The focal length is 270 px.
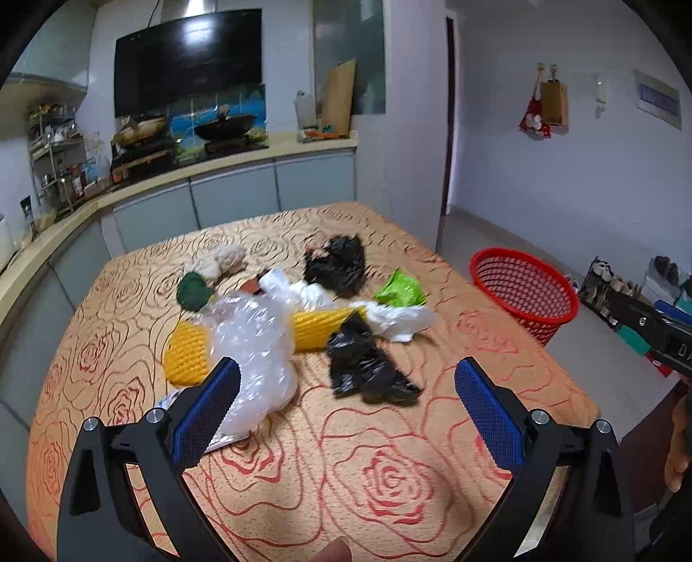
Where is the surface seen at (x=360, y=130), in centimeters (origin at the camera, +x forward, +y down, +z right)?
(104.3, -70.0, 6.6)

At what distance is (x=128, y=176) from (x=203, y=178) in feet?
1.700

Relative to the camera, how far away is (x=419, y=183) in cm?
106.4

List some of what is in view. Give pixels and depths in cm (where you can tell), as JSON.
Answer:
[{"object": "black bag", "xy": [363, 363], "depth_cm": 20.5}, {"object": "green packet", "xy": [400, 291], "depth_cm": 29.8}, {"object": "clear plastic bag", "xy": [255, 346]}, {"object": "table", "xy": [389, 476], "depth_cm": 15.5}]

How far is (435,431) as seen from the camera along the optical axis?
0.598ft

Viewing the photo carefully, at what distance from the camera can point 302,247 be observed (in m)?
0.438

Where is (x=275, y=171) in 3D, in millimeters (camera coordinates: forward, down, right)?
(1019, -484, -293)

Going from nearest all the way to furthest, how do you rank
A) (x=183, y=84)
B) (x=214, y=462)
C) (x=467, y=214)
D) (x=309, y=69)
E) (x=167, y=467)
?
(x=167, y=467), (x=214, y=462), (x=183, y=84), (x=309, y=69), (x=467, y=214)

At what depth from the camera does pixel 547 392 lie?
19.3 centimetres

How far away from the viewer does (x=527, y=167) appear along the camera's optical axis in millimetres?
1554

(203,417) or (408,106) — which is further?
(408,106)

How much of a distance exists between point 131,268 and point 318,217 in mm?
418

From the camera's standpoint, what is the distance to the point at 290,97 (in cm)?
129.5

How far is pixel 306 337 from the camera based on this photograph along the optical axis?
0.238m

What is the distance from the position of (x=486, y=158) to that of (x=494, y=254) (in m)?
1.990

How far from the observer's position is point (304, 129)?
1.397 m

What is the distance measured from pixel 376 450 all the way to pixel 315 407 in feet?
0.208

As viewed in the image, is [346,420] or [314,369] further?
[314,369]
